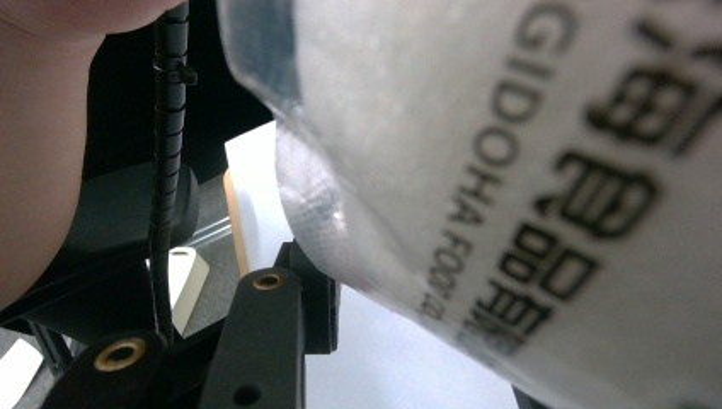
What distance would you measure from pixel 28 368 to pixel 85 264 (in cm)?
141.7

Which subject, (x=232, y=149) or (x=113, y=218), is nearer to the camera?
(x=113, y=218)

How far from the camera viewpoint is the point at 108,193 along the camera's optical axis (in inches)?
10.40

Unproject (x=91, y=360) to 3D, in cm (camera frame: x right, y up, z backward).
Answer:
(-4.6, -2.6, -6.2)

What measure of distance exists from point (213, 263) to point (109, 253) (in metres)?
1.08

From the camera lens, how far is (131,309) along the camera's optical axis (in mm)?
285

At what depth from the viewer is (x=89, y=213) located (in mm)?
249

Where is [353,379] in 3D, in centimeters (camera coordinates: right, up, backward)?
(-0.4, -9.8, -20.7)

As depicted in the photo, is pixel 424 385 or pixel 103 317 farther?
pixel 103 317

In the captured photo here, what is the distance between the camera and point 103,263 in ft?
0.77

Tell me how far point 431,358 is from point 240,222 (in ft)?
0.63

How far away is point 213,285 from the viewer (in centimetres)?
119.0

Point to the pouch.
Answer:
[530,171]

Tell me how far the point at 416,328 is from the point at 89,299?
0.23 metres

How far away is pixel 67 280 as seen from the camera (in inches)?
9.09

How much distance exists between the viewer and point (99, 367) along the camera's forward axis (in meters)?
0.06

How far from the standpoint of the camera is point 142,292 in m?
0.28
